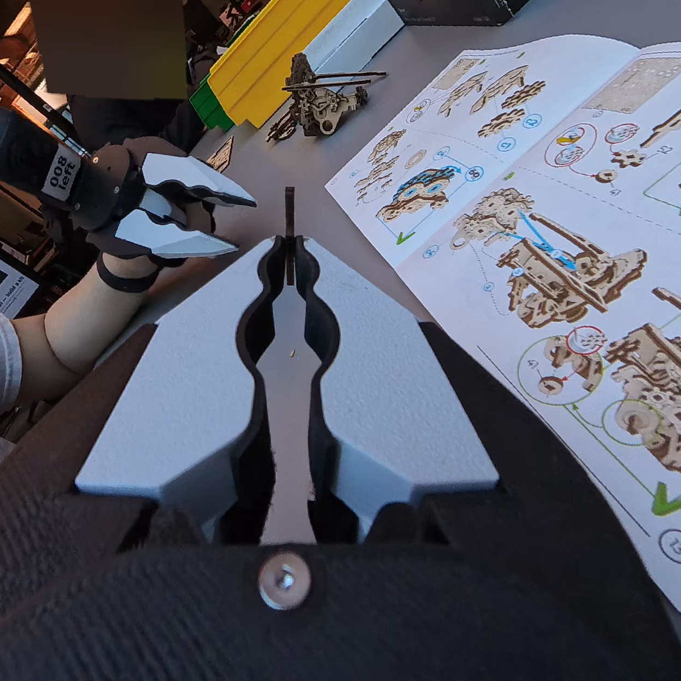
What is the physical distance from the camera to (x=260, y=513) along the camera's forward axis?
19.1 centimetres

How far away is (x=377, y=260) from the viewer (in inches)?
9.26

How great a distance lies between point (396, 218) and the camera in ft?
0.762

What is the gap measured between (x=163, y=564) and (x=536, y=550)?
0.154 ft

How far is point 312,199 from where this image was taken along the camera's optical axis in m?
0.337

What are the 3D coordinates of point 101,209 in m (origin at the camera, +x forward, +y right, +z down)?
(0.302, -0.184, -0.102)

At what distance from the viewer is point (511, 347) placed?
15.6cm

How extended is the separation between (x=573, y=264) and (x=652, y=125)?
6.3cm

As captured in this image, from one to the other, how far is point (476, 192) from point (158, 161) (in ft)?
0.746

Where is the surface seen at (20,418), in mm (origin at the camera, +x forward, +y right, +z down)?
(660, -508, 116)

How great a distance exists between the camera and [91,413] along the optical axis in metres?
0.073

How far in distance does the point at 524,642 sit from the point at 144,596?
41 mm

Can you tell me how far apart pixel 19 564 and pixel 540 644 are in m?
0.061

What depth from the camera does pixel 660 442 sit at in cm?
11.9

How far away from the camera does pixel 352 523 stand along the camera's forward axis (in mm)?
162

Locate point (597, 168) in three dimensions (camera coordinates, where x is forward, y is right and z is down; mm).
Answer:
(168, 95, -67)

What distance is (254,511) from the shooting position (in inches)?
7.60
